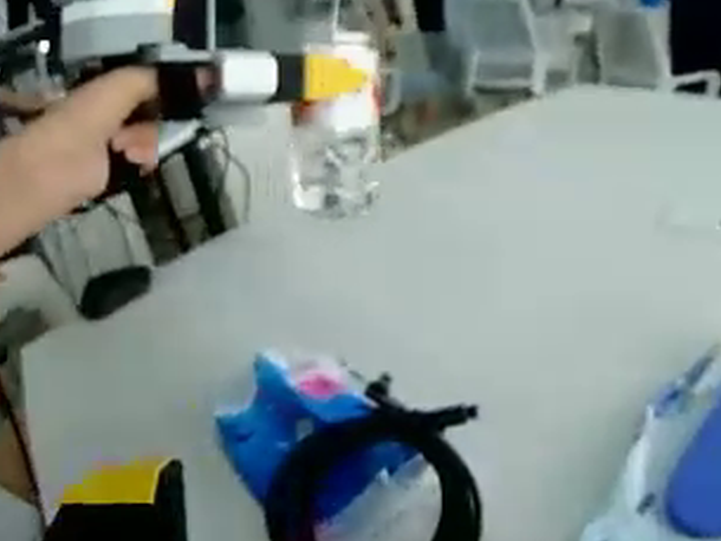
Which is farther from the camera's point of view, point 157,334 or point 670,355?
point 157,334

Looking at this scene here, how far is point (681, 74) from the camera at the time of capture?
1819mm

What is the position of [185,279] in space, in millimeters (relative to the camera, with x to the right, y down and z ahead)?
(-203, 12, 554)

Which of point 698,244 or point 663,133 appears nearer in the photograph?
point 698,244

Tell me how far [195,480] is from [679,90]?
2.323 meters

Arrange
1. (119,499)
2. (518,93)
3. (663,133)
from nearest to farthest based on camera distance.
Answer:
(119,499) → (663,133) → (518,93)

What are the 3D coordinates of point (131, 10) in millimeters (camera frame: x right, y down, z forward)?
(-125, -127, 214)

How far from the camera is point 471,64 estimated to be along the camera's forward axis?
2.441 m

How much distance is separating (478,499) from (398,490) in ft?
0.142

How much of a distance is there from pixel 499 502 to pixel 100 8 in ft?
1.058

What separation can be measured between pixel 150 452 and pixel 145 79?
0.797 feet

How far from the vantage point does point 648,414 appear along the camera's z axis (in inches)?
9.32

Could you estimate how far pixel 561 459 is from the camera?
240 millimetres

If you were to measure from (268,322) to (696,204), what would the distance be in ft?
1.452

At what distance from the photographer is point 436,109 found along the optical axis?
295.9cm

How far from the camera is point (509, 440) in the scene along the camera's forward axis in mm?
261

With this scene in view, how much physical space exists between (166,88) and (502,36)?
7.903 feet

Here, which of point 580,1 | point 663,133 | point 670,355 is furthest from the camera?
point 580,1

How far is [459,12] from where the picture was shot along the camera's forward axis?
2337mm

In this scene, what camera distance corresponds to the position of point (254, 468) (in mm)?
276

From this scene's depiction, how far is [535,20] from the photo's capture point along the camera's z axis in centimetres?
212.0

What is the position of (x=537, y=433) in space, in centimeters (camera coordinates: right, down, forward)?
(9.7, 9.4, 26.0)

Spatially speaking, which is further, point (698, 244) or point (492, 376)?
point (698, 244)
